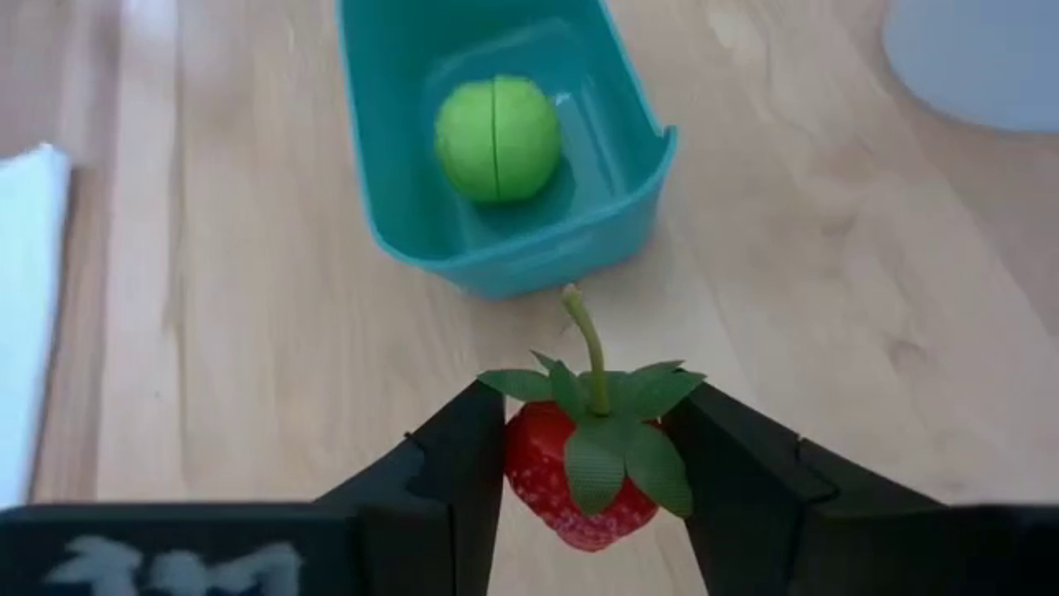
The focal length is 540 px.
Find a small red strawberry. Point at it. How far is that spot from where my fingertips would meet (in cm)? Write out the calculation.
Where the fingertips would meet: pixel (585, 393), depth ≈ 10.9 cm
Small red strawberry: pixel (593, 464), depth ≈ 8.8 cm
Forward = object depth − fingertip depth = 8.8 − 10.9 = -2.1 cm
Right of the fingertips ≈ -0.1 cm
Down from the fingertips ≈ 0.8 cm
Straight-line distance = √(forward² + right² + down²) = √((-2.1)² + (-0.1)² + 0.8²) = 2.2 cm
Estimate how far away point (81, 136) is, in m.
0.326
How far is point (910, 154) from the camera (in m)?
0.202
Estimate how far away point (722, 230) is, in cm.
21.0
